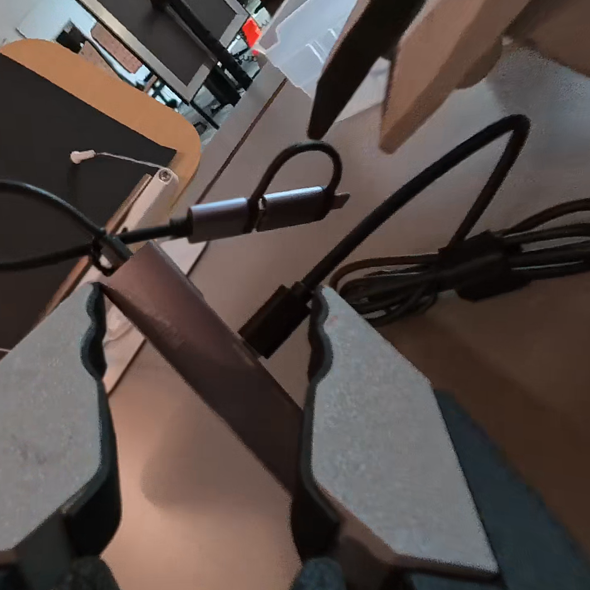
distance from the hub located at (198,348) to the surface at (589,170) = 195 mm
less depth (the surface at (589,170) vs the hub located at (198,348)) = the hub located at (198,348)
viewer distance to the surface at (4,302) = 344 mm
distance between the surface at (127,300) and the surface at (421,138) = 269 mm
